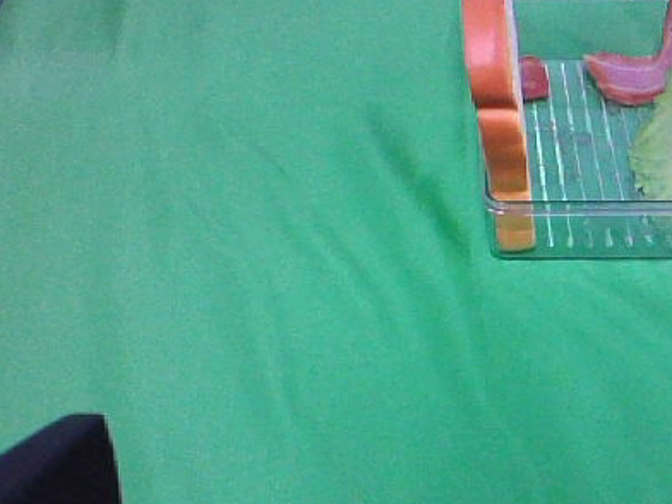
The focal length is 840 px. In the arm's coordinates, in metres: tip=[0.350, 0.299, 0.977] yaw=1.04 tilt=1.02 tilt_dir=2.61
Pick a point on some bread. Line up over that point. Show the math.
Bread: pixel (496, 96)
Going straight down, the gripper lands: below the image
Gap right in the image ~ 0.022 m
Gap up in the image ~ 0.233 m
Image right, in the arm's axes = (cos(yaw), sin(yaw)) = (cos(1.04), sin(1.04)) = (0.506, 0.862)
Image up, in the arm's axes = (-sin(yaw), cos(yaw)) = (-0.862, 0.506)
Move = gap right * image right + gap up * image up = 0.022 * (0.506, 0.862) + 0.233 * (-0.862, 0.506) = (-0.190, 0.137) m
New position = tip + move = (0.350, 0.299) + (-0.190, 0.137) = (0.160, 0.436) m
Distance to move = sqrt((-0.190)**2 + 0.137**2) = 0.234 m
Lined up already (within 0.02 m)? 0.234 >= 0.02, so no
